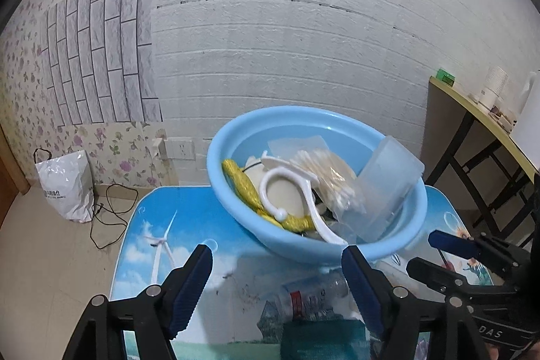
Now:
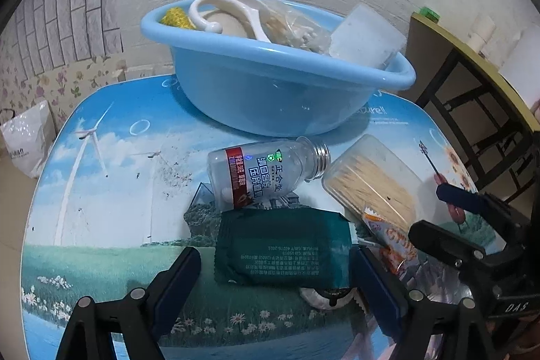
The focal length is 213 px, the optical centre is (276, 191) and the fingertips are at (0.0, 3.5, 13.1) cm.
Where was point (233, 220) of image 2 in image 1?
[291, 328]
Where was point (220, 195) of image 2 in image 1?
[284, 315]
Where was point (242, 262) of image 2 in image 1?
[298, 354]
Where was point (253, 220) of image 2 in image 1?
[304, 327]
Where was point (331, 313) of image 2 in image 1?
out of view
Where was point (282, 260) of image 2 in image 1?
[322, 352]
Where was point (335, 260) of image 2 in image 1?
[354, 350]
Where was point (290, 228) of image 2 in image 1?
[327, 333]
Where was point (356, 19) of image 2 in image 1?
[384, 157]
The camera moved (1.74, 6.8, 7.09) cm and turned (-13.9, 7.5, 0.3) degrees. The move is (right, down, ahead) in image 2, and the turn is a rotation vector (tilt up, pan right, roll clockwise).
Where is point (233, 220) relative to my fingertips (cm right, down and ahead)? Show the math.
Same point in image 1: (291, 328)
Lens distortion: too large to triangulate
Depth ~ 12.9 cm
Right of the camera = (x - centre x) * depth / focal length = (233 - 276) * 12.9 / 213 = -2.6 cm
Down from the camera = (y - centre y) * depth / focal length = (220 - 191) * 12.9 / 213 = 1.8 cm
Offset = (right, down, depth) - fingertips = (-2.6, 1.8, 12.9) - (0.0, 3.5, 13.1) = (-2.6, -1.7, -0.2) cm
Between the fingers? maybe
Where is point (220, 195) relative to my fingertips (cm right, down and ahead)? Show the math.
Same point in image 1: (284, 315)
Lens distortion: too large to triangulate
Depth ~ 12.4 cm
Right of the camera = (x - centre x) * depth / focal length = (220 - 276) * 12.4 / 213 = -3.3 cm
Down from the camera = (y - centre y) * depth / focal length = (195 - 191) * 12.4 / 213 = 0.2 cm
Offset = (right, down, depth) - fingertips = (-3.3, 0.2, 12.4) - (0.0, 3.5, 13.1) = (-3.3, -3.3, -0.7) cm
Between the fingers? no
